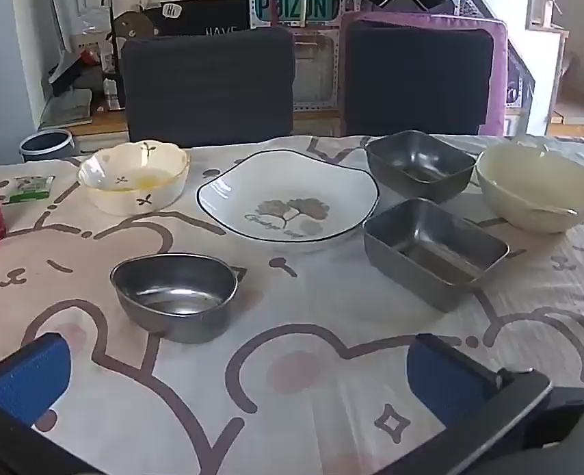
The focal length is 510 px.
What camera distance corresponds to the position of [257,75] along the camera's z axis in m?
1.123

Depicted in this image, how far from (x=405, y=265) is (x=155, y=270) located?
24.3cm

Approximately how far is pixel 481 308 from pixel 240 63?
82.1 centimetres

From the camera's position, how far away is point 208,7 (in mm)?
2075

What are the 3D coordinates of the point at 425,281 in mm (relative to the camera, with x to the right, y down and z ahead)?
(128, 42, 478)

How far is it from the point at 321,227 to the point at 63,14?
243.8cm

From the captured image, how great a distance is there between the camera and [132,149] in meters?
0.698

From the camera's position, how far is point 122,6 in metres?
2.041

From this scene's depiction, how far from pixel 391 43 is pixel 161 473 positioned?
111.4 centimetres

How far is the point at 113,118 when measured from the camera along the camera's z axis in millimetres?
2280

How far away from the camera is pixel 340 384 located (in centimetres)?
41.2

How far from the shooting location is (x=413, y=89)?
4.085 ft

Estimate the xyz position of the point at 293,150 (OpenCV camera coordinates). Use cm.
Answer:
(0.3, -12.8, 75.1)

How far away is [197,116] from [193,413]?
2.868 feet

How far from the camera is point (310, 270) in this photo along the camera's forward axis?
539 millimetres

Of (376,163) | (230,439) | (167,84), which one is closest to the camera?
(230,439)

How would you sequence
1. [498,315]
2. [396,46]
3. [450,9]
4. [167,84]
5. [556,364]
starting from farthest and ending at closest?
1. [450,9]
2. [396,46]
3. [167,84]
4. [498,315]
5. [556,364]

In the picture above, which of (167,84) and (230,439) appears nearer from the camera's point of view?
(230,439)

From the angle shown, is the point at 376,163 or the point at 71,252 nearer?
the point at 71,252

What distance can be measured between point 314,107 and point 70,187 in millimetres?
1819

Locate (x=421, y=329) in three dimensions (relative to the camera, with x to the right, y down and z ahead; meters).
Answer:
(0.123, 0.086, 0.467)

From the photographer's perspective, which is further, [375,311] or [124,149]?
[124,149]

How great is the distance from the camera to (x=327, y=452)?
0.355 metres
